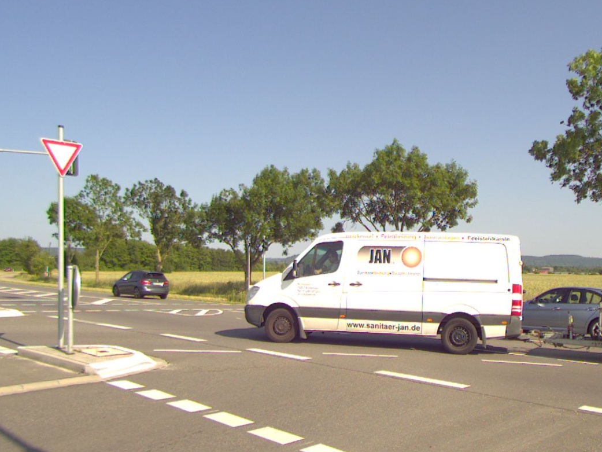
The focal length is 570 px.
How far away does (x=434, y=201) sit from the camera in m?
31.0

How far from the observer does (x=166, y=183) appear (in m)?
52.5

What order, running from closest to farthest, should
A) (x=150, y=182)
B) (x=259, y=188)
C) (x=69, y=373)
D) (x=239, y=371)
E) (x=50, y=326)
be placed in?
1. (x=69, y=373)
2. (x=239, y=371)
3. (x=50, y=326)
4. (x=259, y=188)
5. (x=150, y=182)

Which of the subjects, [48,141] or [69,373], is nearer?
[69,373]

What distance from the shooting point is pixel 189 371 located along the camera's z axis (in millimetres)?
7704

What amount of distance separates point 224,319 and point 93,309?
5074mm

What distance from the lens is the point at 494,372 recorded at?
26.9 ft

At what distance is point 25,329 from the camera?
12.4m

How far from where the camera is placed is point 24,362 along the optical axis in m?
8.05

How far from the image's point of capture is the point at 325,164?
33.8m

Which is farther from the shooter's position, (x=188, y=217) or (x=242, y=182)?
(x=188, y=217)

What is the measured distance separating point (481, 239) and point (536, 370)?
121 inches

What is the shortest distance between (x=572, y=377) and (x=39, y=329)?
10.7m

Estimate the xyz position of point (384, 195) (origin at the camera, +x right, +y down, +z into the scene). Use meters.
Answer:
(4.62, -1.62, 31.18)

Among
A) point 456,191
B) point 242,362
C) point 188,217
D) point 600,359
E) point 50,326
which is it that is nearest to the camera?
point 242,362

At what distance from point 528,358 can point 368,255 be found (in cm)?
360

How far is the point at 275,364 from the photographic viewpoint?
8.59 meters

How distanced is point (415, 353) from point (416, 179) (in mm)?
23448

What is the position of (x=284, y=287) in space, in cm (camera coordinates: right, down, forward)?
(-33, 124, 1185)

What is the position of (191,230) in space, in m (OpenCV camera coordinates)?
(-8.96, 0.43, 48.13)

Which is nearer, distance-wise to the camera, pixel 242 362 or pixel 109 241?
pixel 242 362

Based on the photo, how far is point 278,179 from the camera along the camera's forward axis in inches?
1646

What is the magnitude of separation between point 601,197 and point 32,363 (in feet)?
88.8
